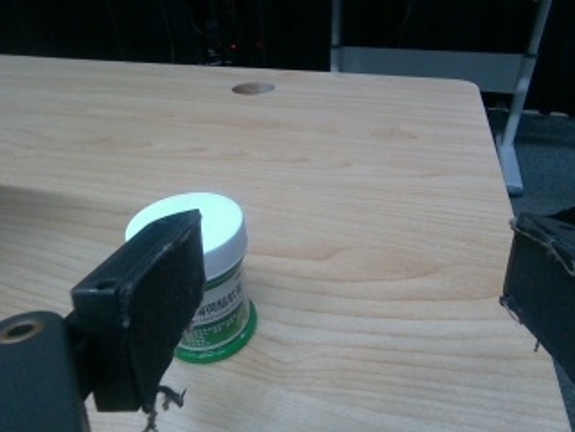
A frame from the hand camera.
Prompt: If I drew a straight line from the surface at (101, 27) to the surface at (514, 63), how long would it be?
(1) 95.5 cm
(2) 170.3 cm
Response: 2

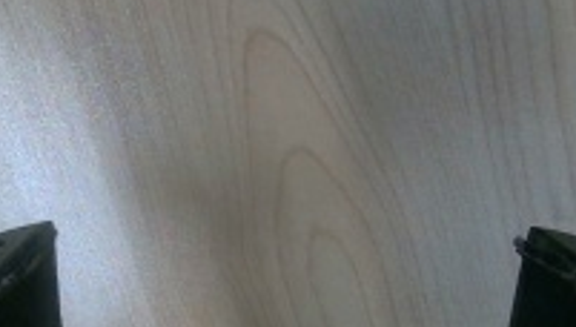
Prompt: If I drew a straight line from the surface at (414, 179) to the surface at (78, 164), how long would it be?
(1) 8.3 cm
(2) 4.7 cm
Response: 1

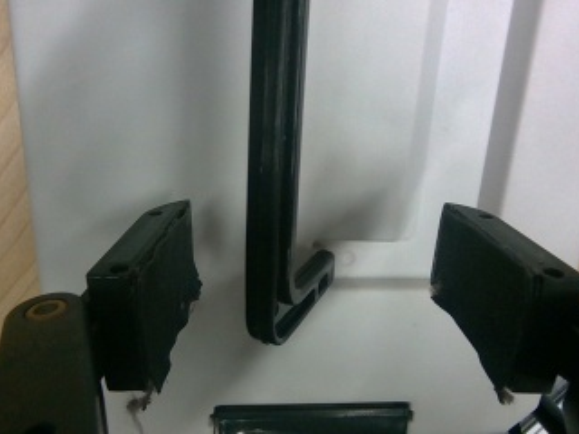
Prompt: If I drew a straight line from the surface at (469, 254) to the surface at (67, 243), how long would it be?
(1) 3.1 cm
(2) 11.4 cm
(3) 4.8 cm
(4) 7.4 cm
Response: 2

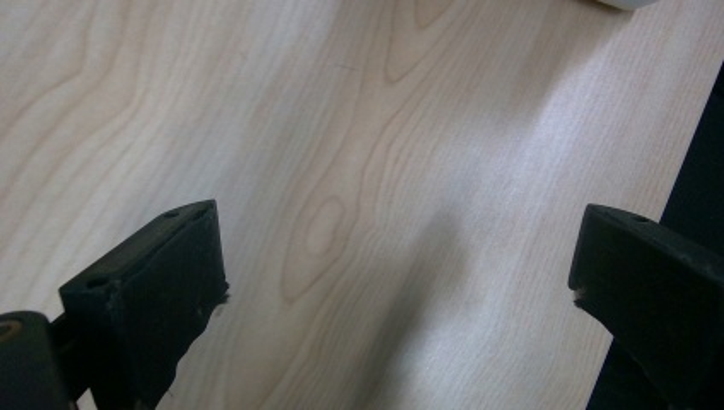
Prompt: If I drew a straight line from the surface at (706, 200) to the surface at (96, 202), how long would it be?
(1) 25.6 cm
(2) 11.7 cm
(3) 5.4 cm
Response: 1

